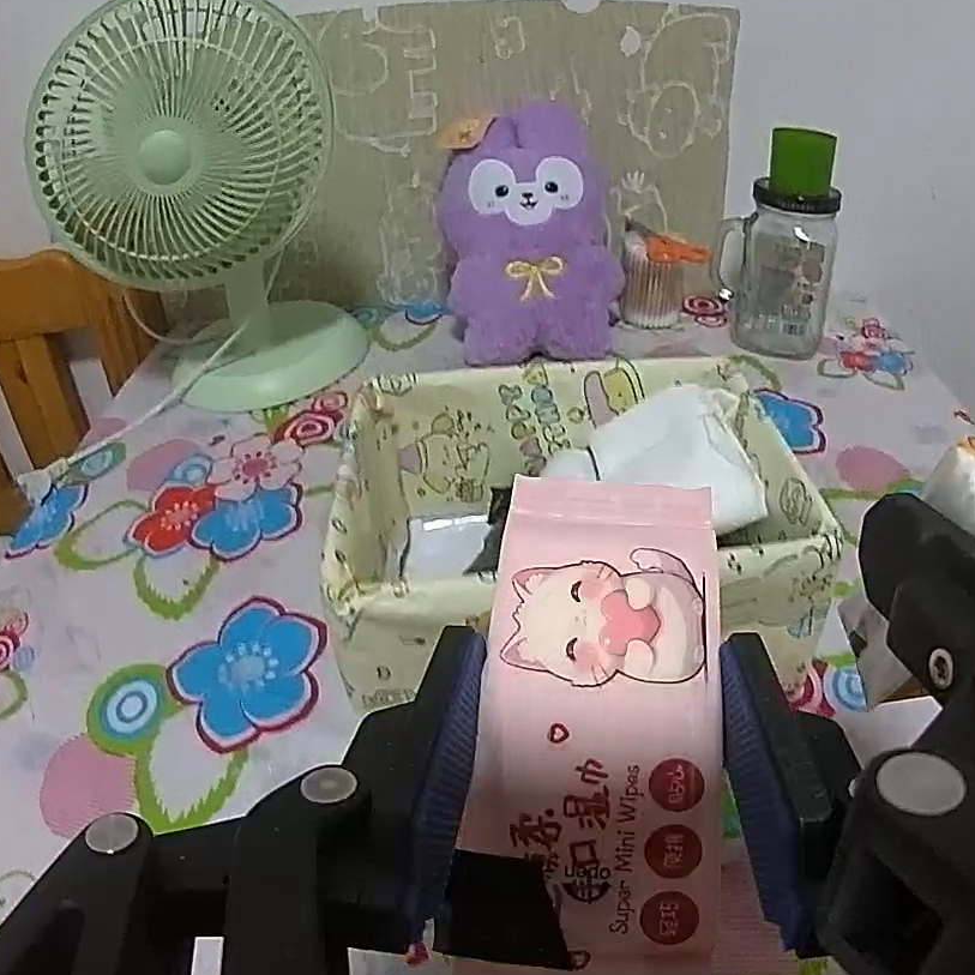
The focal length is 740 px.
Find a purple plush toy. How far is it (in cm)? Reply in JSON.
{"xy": [523, 205], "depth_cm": 55.4}
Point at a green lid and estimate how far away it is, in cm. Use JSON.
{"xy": [802, 151], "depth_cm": 52.2}
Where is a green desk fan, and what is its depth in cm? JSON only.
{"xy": [182, 119], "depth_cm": 36.5}
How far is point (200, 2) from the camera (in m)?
0.339
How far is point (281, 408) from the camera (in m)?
0.531
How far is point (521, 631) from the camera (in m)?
0.119
